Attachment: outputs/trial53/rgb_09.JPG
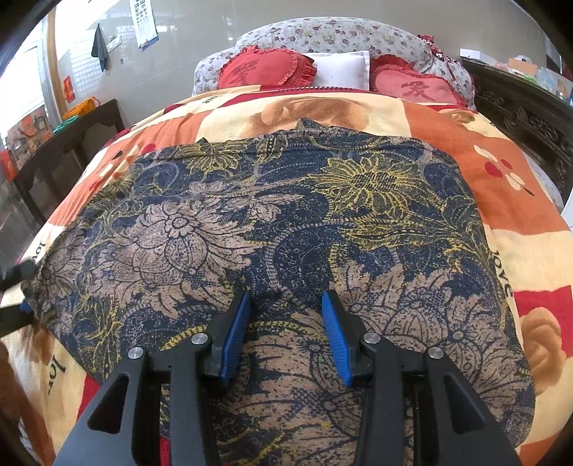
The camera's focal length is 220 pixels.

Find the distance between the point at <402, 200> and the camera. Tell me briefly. Approximately 15.0 cm.
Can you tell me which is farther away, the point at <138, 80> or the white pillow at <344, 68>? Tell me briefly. The point at <138, 80> sits farther back.
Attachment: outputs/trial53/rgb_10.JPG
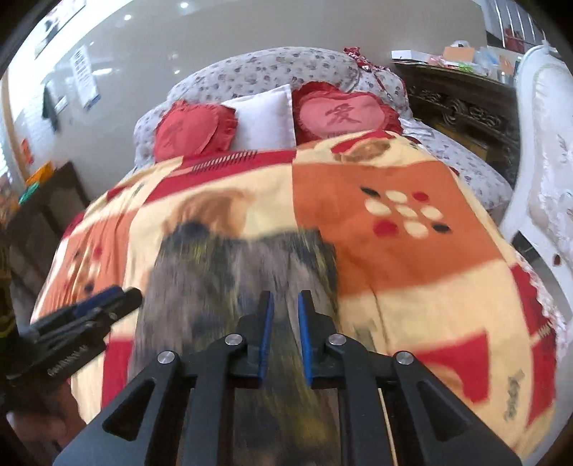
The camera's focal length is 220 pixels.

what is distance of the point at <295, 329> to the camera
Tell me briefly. Around 18.2 cm.
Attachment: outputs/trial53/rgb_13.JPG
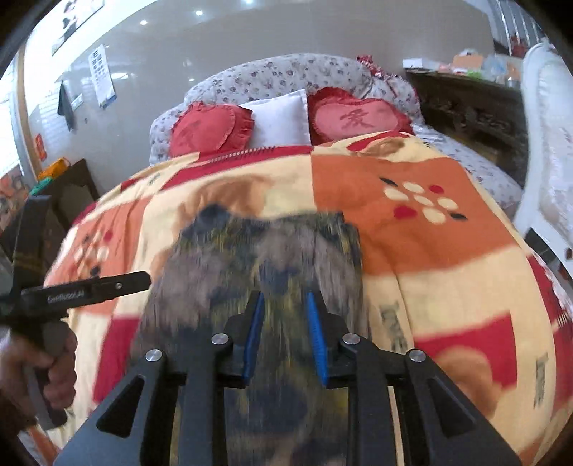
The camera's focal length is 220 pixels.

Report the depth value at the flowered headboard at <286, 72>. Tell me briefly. Somewhere near 74.1 cm.
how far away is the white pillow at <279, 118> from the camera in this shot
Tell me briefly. Around 72.1 cm.
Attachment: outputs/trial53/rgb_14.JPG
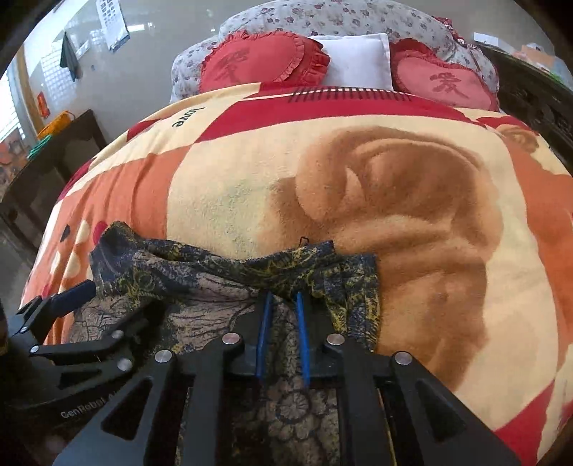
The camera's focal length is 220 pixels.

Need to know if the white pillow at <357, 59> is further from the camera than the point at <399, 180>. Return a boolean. True
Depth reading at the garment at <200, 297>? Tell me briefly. Looks like 11.9 cm.
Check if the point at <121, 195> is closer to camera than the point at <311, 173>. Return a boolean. False
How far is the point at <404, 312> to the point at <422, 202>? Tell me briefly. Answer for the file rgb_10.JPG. Estimated: 19.5 cm.
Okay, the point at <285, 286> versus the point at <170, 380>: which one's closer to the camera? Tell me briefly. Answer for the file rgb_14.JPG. It's the point at <170, 380>.
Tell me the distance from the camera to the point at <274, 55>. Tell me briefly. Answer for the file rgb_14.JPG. Estimated at 39.8 cm.
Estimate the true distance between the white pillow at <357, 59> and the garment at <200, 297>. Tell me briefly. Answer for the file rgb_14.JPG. It's about 65.5 cm.
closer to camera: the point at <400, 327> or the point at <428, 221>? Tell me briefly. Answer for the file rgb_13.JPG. Closer: the point at <400, 327>
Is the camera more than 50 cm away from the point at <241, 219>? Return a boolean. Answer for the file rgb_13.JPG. False
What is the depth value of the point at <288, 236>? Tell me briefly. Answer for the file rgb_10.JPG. Looks like 23.9 cm.
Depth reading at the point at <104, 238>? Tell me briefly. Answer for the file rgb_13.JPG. About 33.7 cm from the camera.
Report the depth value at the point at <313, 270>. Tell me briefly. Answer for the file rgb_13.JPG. 18.4 cm, roughly.
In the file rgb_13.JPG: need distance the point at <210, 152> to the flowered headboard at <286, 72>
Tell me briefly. Around 55.8 cm.
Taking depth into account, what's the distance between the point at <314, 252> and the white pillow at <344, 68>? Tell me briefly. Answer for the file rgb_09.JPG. I get 78.8 cm.
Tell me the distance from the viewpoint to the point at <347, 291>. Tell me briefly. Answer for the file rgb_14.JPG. That's 10.4 cm.
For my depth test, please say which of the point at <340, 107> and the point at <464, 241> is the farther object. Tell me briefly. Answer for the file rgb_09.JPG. The farther one is the point at <340, 107>.
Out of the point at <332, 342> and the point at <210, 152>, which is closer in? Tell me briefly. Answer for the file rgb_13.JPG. Closer: the point at <332, 342>
